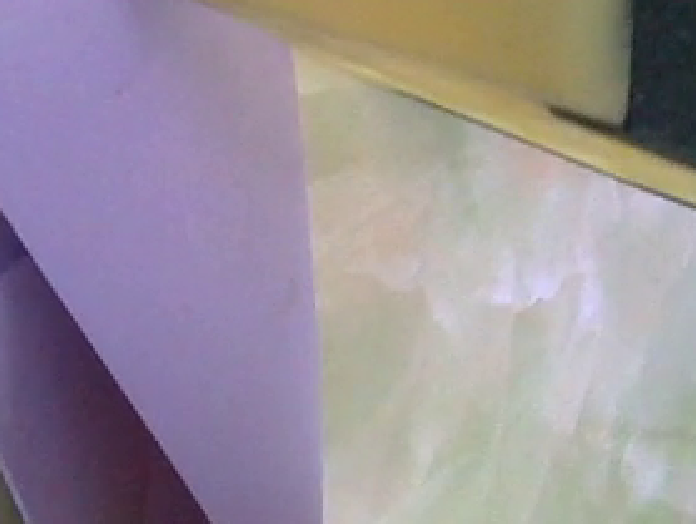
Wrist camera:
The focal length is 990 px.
Q: Where along the depth axis is the spot at (384,272), counting from the camera, in cm? Round it. Write numbers in words.
A: Eleven centimetres.
Q: Distance between the spot at (384,272) and the pale green marbled desk at pixel (564,339) please
Measure in cm. Round it. Write numbers in words.
A: Five centimetres.
Q: I need the depth offset of the pale green marbled desk at pixel (564,339) relative to the spot at (86,149), please. Measure in cm. Round it. Write numbers in words.
A: Eight centimetres.
Q: the depth at the spot at (38,394), in cm? Round it. Write numbers in words.
A: Seven centimetres.
